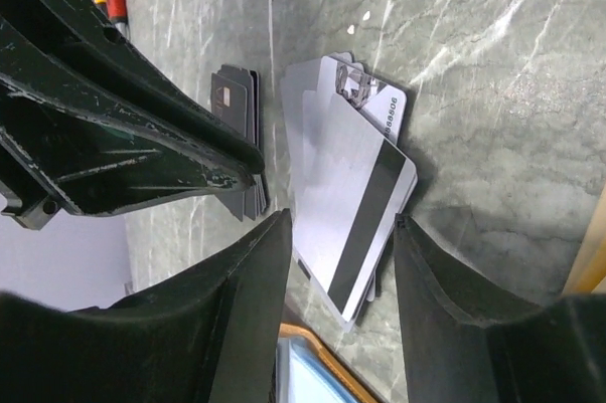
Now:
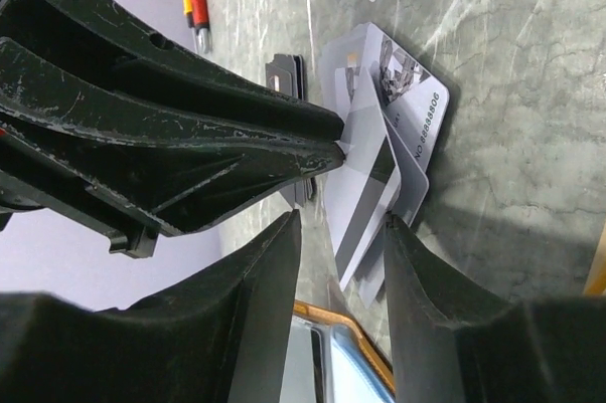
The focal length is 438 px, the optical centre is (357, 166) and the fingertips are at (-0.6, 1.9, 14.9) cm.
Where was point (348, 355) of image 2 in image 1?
[308, 364]
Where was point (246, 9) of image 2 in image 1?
[183, 12]
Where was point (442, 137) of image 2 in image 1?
[424, 166]
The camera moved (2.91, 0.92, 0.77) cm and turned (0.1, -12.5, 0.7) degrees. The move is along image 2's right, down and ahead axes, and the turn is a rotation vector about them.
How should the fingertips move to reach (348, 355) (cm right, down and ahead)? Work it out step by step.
Same point in image 1: (308, 364)
Lens distortion: small
Without the rotation = (308, 364) rotated by (-0.1, 12.5, -0.7) degrees = (406, 365)
Shift in x = 406 - 348 = 58 px
Pixels from centre = 406 - 357 = 49 px
Depth = (focal length * move right - pixels from centre * move ahead) / shift = (438 * 2.91 - 49 * 0.77) / 58 = (1274.58 - 37.73) / 58 = 1236.85 / 58 = 21.3 cm
Right of the camera = (x - centre x) * depth / focal length = (348 - 357) * 21.3 / 438 = -0.4 cm
Down from the camera = (y - centre y) * depth / focal length = (355 - 166) * 21.3 / 438 = 9.2 cm
Offset = (right, down, depth) - fingertips = (-0.4, 9.2, 21.3) - (-0.6, 1.9, 14.9) = (0.2, 7.3, 6.4) cm
Between the fingers? no
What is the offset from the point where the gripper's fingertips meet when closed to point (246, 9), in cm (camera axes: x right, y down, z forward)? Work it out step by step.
Same point in image 1: (183, 12)
Lens distortion: small
Without the rotation = (183, 12) rotated by (-0.1, 12.5, -0.7) degrees = (285, 23)
Shift in x = 285 - 246 = 39 px
Pixels from centre = 285 - 357 = -72 px
Depth = (focal length * move right - pixels from centre * move ahead) / shift = (438 * 2.91 - (-72) * 0.77) / 39 = (1274.58 - (-55.44)) / 39 = 1330.02 / 39 = 34.1 cm
Right of the camera = (x - centre x) * depth / focal length = (246 - 357) * 34.1 / 438 = -8.6 cm
Down from the camera = (y - centre y) * depth / focal length = (9 - 166) * 34.1 / 438 = -12.2 cm
Offset = (right, down, depth) - fingertips = (-8.6, -12.2, 34.1) - (-0.6, 1.9, 14.9) = (-8.0, -14.1, 19.2) cm
Between the fingers? no
